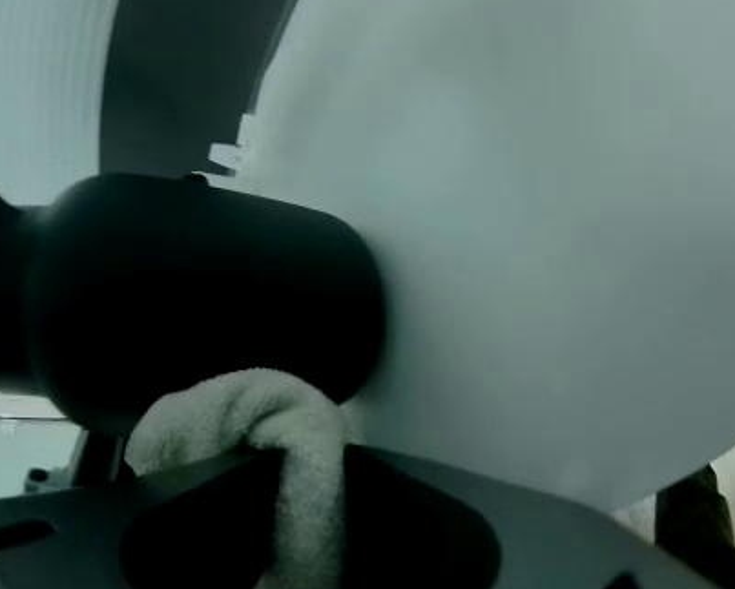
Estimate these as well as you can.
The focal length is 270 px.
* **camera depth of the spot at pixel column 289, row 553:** 7 cm
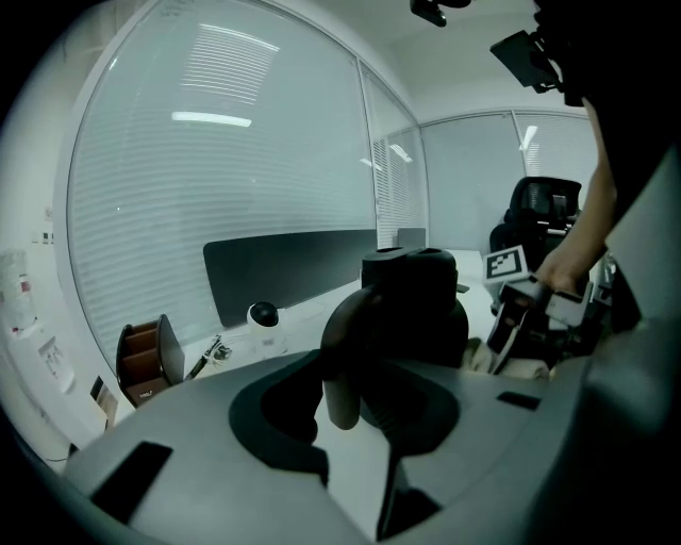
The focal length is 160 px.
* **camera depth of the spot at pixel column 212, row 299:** 38 cm
